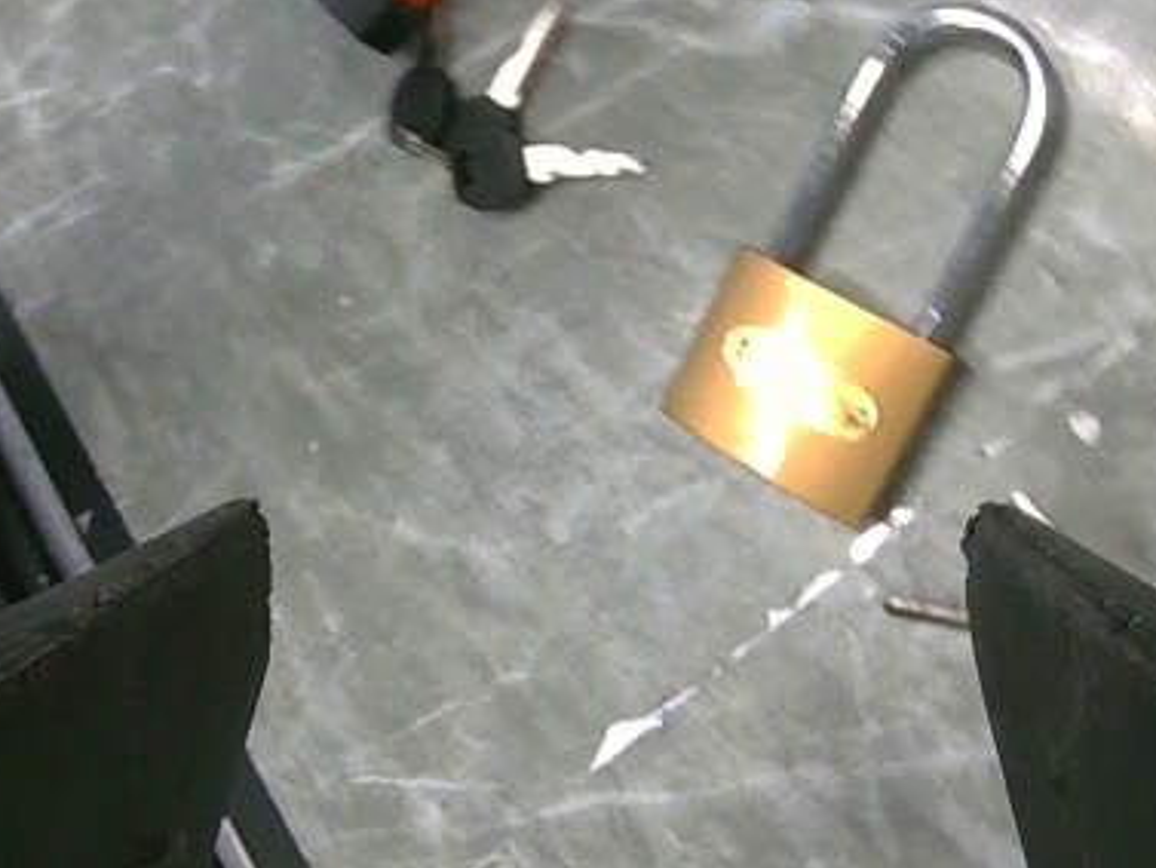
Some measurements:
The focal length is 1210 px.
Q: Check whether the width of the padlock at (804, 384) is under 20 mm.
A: Nope.
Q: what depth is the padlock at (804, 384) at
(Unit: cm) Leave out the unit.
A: 27.1
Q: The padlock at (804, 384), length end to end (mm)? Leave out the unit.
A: 114
